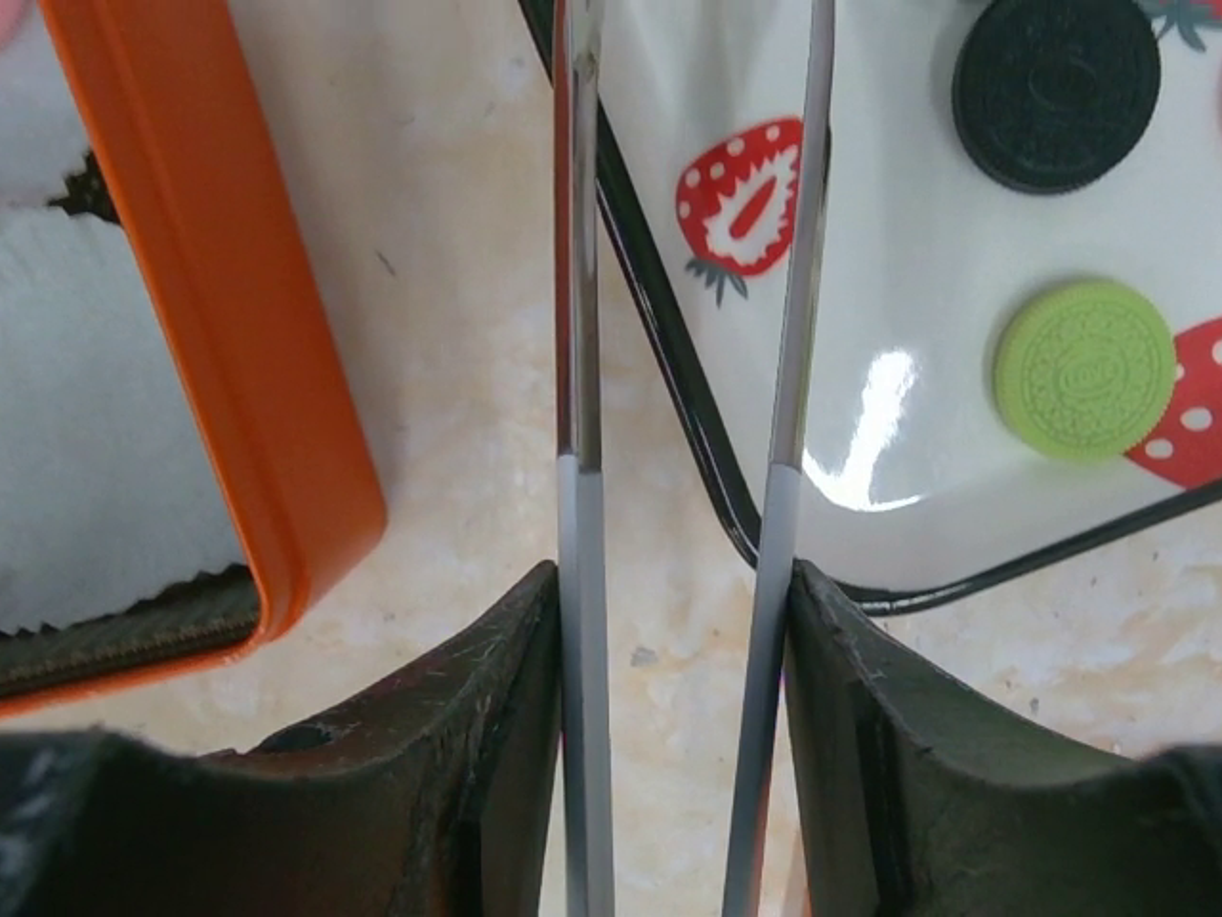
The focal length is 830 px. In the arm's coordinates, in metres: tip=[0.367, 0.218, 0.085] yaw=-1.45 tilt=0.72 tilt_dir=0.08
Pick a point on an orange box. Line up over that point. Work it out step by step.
Orange box: pixel (151, 62)
Spot straight below the gripper: (674, 506)
Error right in the image ≈ -0.095 m
Error up in the image ≈ 0.092 m
Image right, in the arm's axes = (cos(yaw), sin(yaw)) = (cos(-1.45), sin(-1.45)) = (0.121, -0.993)
Image up, in the arm's axes = (-sin(yaw), cos(yaw)) = (0.993, 0.121)
Move = error right × image right + error up × image up = -0.095 × (0.121, -0.993) + 0.092 × (0.993, 0.121) = (0.080, 0.105) m
Goal = tip + move = (0.367, 0.218) + (0.080, 0.105) = (0.447, 0.323) m
Distance to move = √(0.080² + 0.105²) = 0.132 m
Lined up to begin with (within 0.02 m)? 0.132 ≥ 0.02, so no
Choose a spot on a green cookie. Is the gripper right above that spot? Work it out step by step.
Green cookie: pixel (1085, 363)
Spot straight below the gripper: (674, 506)
Error right in the image ≈ 0.100 m
Error up in the image ≈ 0.037 m
Image right, in the arm's axes = (cos(yaw), sin(yaw)) = (cos(-1.45), sin(-1.45)) = (0.121, -0.993)
Image up, in the arm's axes = (-sin(yaw), cos(yaw)) = (0.993, 0.121)
Move = error right × image right + error up × image up = 0.100 × (0.121, -0.993) + 0.037 × (0.993, 0.121) = (0.049, -0.095) m
Goal = tip + move = (0.367, 0.218) + (0.049, -0.095) = (0.416, 0.123) m
Distance to move = √(0.049² + (-0.095)²) = 0.107 m
Lined up (within 0.02 m)? 0.107 ≥ 0.02, so no
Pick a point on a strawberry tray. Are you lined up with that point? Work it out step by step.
Strawberry tray: pixel (946, 511)
Spot straight below the gripper: (674, 506)
Error right in the image ≈ 0.071 m
Error up in the image ≈ -0.002 m
Image right, in the arm's axes = (cos(yaw), sin(yaw)) = (cos(-1.45), sin(-1.45)) = (0.121, -0.993)
Image up, in the arm's axes = (-sin(yaw), cos(yaw)) = (0.993, 0.121)
Move = error right × image right + error up × image up = 0.071 × (0.121, -0.993) + (-0.002) × (0.993, 0.121) = (0.007, -0.071) m
Goal = tip + move = (0.367, 0.218) + (0.007, -0.071) = (0.374, 0.147) m
Distance to move = √(0.007² + (-0.071)²) = 0.071 m
Lined up (within 0.02 m)? 0.071 ≥ 0.02, so no
